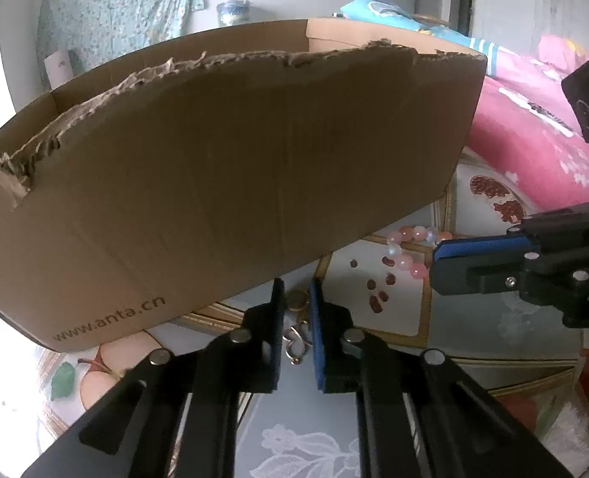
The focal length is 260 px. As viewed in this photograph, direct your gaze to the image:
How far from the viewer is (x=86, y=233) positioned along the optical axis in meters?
0.068

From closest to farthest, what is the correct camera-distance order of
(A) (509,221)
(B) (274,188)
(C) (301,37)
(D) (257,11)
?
(B) (274,188) → (A) (509,221) → (C) (301,37) → (D) (257,11)

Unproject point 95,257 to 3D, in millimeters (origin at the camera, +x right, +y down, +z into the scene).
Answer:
(-74, 8, 76)

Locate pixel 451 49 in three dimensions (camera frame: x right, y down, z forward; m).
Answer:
(0.104, -0.124, 0.115)

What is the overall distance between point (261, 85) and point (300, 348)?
0.361ft

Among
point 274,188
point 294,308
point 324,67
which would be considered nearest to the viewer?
point 324,67

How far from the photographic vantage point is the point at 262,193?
0.310 feet

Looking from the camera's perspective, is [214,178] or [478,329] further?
[478,329]

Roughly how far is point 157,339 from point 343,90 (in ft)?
0.471

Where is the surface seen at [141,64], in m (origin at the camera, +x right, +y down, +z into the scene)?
(-0.149, -0.165, 0.178)

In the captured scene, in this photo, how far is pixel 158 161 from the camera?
0.066m

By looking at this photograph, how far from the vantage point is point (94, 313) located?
0.094 metres

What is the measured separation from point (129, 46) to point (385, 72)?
2.183 meters

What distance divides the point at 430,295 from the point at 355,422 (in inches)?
3.12

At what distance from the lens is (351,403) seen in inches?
3.87

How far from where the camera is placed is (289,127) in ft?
0.259

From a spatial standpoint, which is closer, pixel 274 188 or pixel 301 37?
pixel 274 188

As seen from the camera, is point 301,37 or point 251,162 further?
point 301,37

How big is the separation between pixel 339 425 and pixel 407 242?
0.112 m

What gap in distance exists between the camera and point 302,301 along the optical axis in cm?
13.4

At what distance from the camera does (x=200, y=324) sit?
0.126 m

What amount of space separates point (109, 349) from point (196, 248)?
0.091 meters

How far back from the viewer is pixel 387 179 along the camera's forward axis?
12.6 cm
